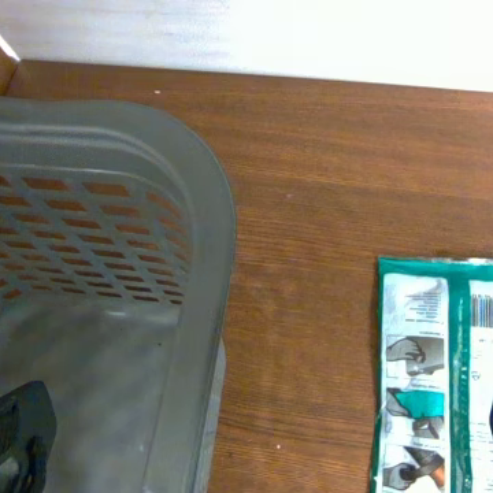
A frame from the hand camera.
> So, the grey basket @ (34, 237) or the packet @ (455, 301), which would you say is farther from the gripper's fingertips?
packet
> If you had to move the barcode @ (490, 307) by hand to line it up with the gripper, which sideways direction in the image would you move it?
left
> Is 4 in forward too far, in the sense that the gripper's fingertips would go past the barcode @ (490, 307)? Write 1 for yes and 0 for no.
0
